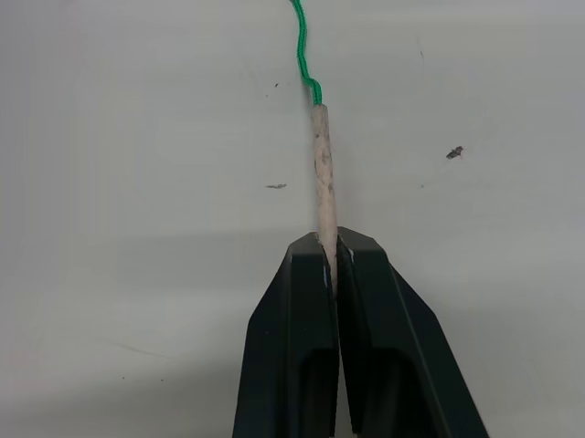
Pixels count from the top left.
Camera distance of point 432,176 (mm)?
110 millimeters
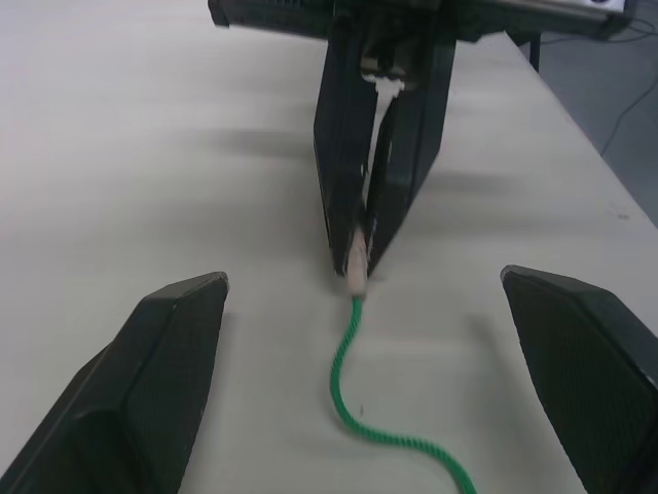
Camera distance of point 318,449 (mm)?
87 millimeters
